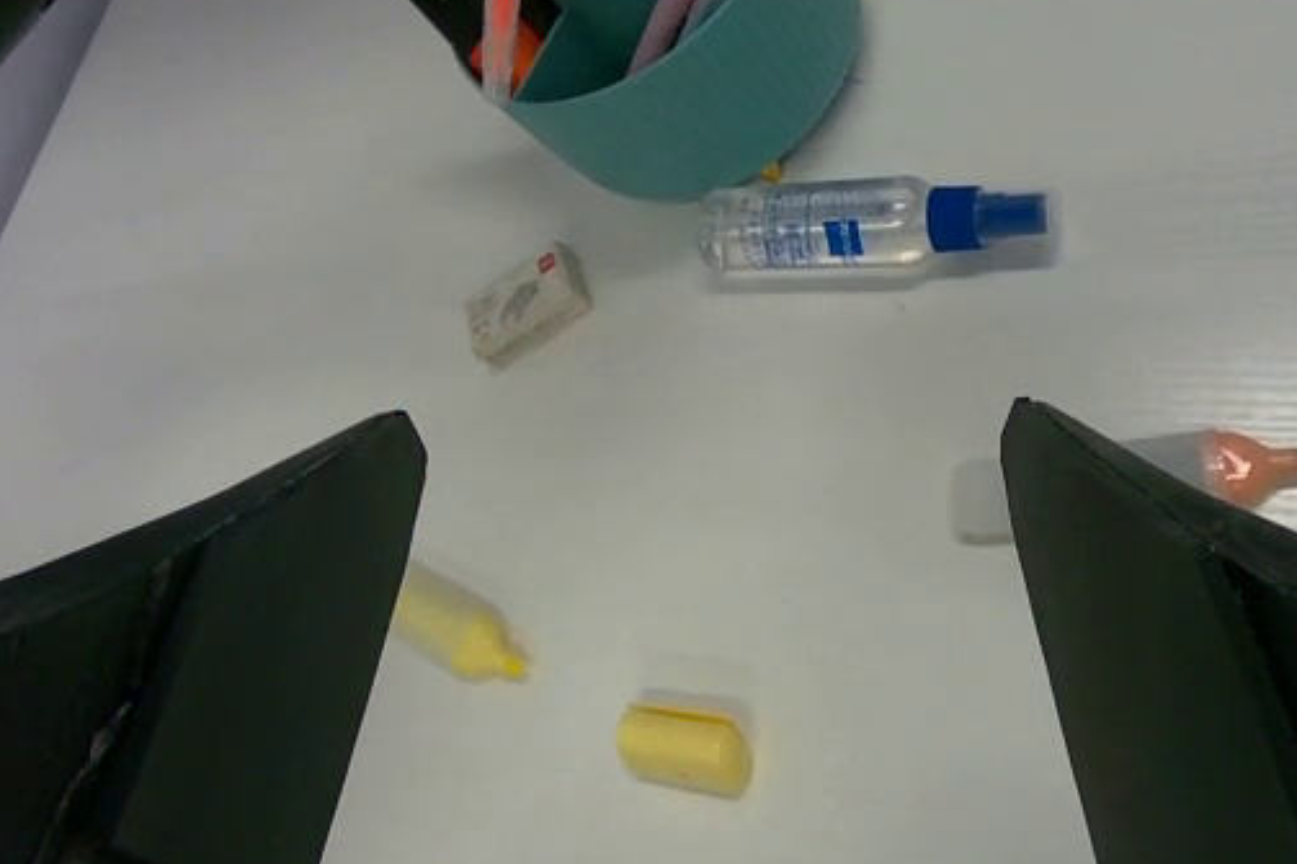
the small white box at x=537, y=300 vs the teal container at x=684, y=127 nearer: The teal container
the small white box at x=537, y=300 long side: 56 mm
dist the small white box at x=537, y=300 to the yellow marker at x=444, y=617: 130 mm
